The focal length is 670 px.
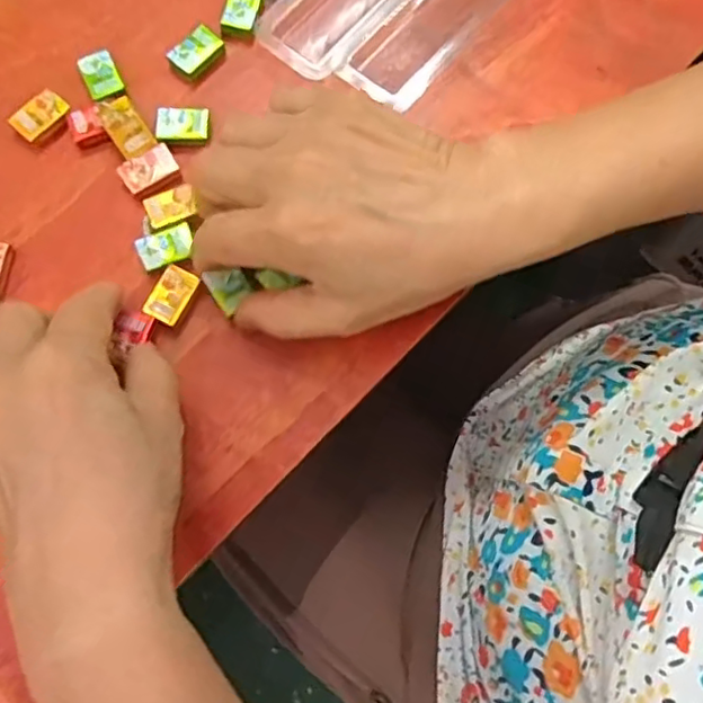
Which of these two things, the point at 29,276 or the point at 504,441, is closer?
the point at 29,276

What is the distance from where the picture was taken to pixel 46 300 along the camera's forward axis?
305 mm

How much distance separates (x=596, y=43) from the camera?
34.5 centimetres

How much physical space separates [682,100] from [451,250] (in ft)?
0.37

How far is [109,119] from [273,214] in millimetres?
124

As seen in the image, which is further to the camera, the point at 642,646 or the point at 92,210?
the point at 92,210

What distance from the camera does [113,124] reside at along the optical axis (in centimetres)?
31.2

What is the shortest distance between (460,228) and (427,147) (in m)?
0.04

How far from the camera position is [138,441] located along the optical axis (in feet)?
0.71

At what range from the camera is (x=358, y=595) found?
36.1 cm

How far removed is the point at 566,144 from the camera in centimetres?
25.4

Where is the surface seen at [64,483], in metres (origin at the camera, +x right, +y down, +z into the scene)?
(-0.087, 0.040, 0.203)

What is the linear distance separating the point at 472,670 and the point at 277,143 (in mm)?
261

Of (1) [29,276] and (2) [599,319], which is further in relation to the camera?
(2) [599,319]

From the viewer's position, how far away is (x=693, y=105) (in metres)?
0.26

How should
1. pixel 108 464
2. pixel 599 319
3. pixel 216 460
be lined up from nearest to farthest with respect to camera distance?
1. pixel 108 464
2. pixel 216 460
3. pixel 599 319

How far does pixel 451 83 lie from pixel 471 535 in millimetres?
231

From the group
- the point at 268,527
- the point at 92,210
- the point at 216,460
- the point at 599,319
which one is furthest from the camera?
the point at 599,319

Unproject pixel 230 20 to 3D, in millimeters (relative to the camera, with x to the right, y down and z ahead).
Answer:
(-61, -165, 334)

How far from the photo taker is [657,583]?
22.1 centimetres

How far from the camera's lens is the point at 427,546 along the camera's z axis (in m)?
0.36

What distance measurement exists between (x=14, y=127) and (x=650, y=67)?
31.6cm

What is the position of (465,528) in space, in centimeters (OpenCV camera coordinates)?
(6.0, 9.3, 34.9)
